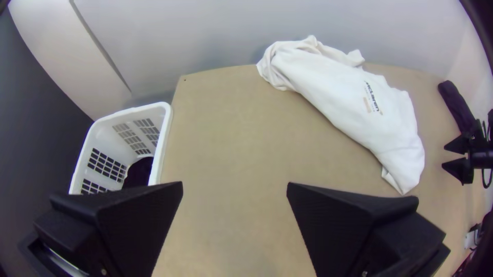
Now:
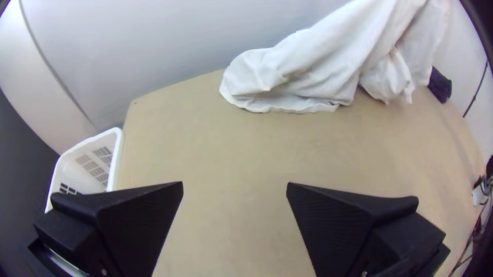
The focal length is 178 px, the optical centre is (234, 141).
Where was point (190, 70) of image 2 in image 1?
[241, 54]
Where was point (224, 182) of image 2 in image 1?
[273, 175]
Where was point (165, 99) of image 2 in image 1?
[217, 82]
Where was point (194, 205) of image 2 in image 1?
[243, 192]
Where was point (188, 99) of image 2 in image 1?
[242, 86]
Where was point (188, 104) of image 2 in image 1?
[242, 91]
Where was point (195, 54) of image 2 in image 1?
[249, 39]
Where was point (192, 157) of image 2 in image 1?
[245, 146]
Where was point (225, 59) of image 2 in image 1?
hidden
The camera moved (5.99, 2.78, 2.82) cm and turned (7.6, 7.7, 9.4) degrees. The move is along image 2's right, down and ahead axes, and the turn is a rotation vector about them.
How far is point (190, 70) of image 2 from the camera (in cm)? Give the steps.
In image 1: (241, 54)
Lens distortion: too large to triangulate
Depth by eye ≈ 59.5 cm
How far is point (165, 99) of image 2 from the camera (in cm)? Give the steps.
In image 1: (217, 82)
Lens distortion: too large to triangulate
Depth by eye ≈ 46.5 cm
